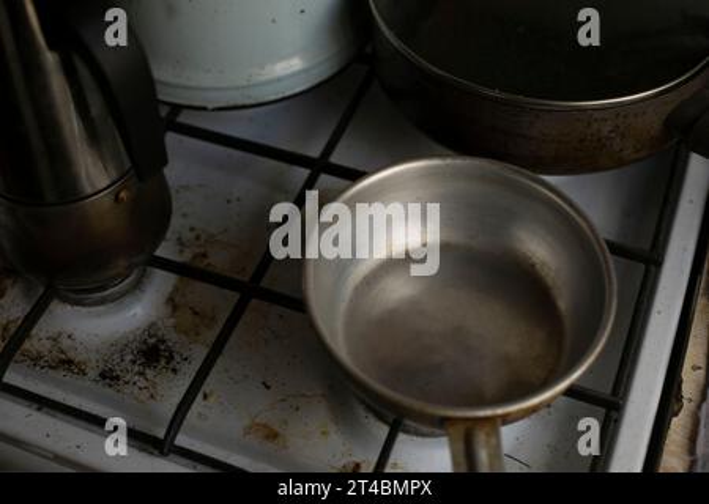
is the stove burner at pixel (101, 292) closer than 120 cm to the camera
yes
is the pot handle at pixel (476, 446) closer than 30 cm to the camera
no
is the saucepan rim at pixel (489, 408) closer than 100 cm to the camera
yes
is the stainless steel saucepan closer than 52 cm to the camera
no
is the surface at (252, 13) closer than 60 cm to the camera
no
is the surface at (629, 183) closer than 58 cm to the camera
no
